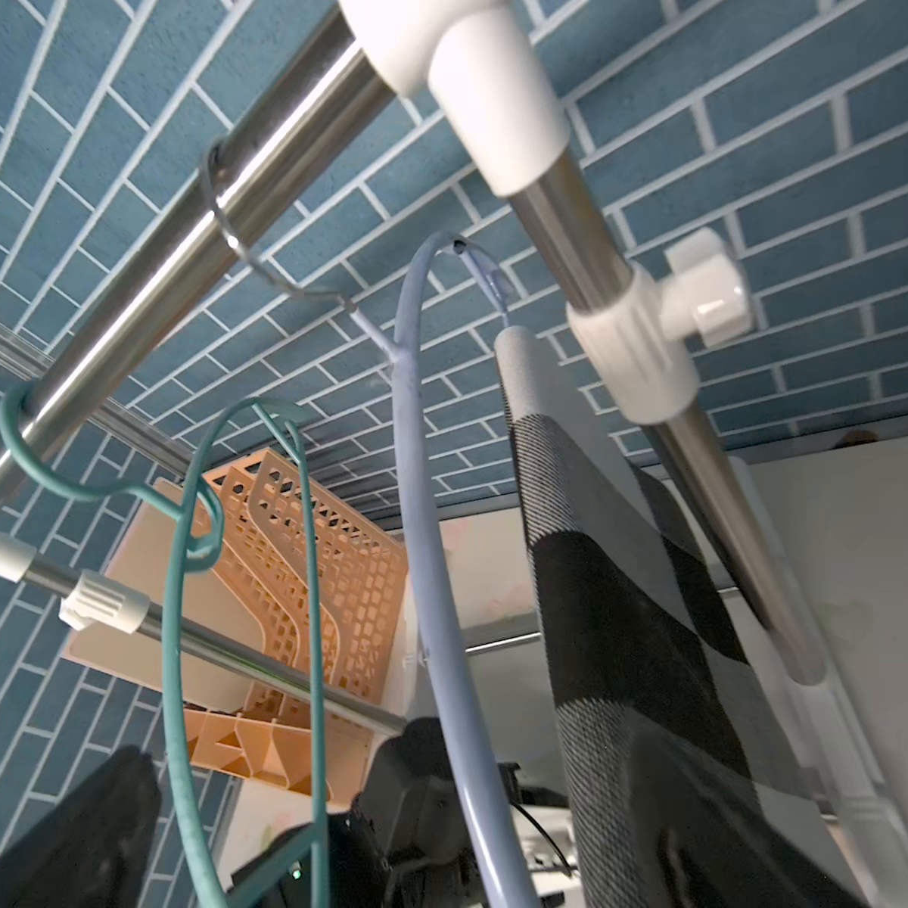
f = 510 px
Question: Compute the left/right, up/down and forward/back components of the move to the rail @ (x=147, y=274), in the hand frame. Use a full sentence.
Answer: Measured from the fingertips in the gripper frame, the rail @ (x=147, y=274) lies 85 mm to the left, 65 mm up and 131 mm forward.

